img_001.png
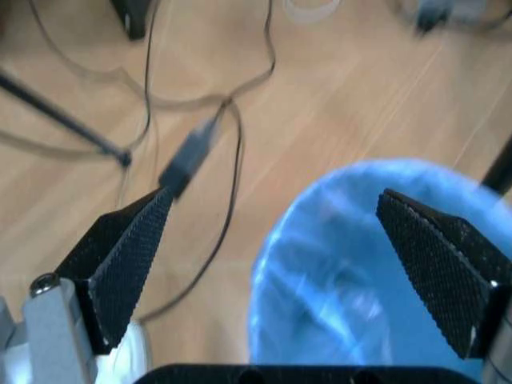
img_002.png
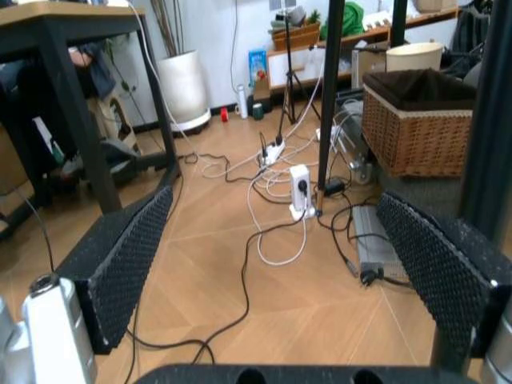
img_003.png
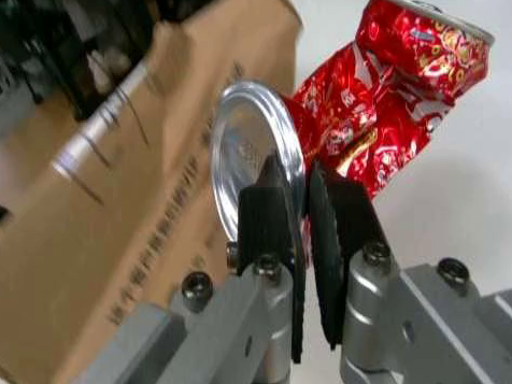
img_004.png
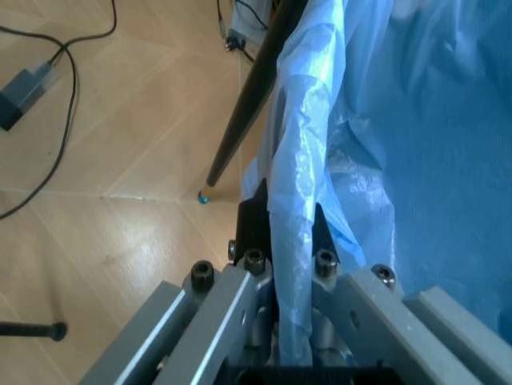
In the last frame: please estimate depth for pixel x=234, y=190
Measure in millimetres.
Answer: 860 mm from the camera.
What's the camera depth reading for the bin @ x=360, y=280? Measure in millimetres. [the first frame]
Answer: Depth: 368 mm.
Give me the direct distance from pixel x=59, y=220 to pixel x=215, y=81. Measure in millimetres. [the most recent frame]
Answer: Around 565 mm.
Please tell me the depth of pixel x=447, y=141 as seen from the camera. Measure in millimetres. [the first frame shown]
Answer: Looks like 524 mm.
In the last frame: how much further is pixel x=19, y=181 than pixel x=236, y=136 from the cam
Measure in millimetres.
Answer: Close to 128 mm.
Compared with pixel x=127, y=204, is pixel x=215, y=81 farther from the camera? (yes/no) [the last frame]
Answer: Yes
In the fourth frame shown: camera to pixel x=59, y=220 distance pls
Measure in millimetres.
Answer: 685 mm, roughly.
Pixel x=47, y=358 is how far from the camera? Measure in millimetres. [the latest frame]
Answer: Looks like 620 mm.
